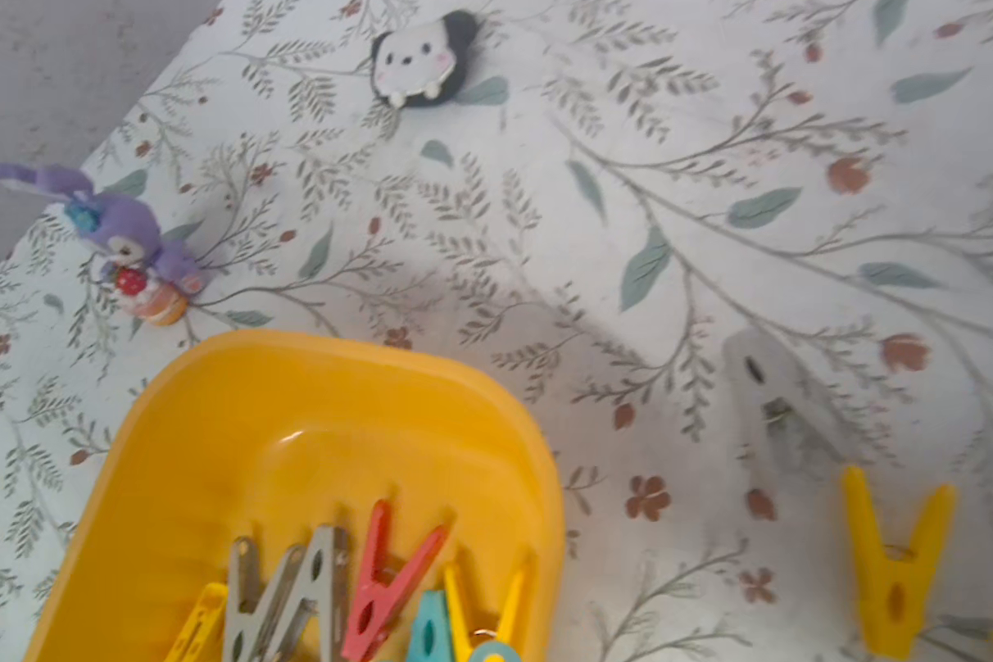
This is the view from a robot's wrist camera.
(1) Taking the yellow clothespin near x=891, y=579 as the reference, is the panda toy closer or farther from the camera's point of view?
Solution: farther
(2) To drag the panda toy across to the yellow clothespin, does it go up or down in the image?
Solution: down
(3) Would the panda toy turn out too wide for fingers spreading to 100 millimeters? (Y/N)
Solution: N
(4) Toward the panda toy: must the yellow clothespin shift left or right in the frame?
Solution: left
